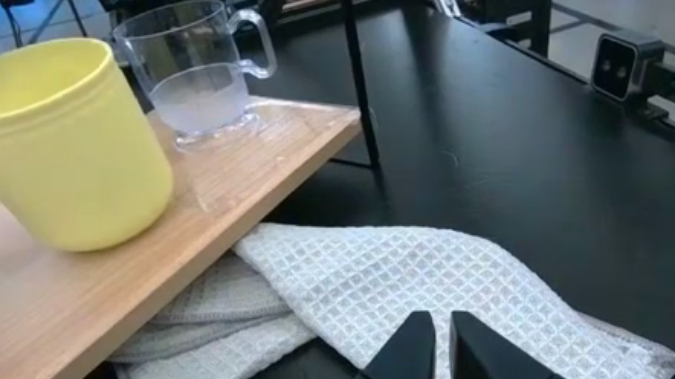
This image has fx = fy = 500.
Operator: Is the bright yellow handled mug seen at (58,145) closer to the right or left edge of the photo?
Robot: left
Operator: Which border of the image, left or right, is nearer to the bright yellow handled mug seen at (58,145)?
Robot: left
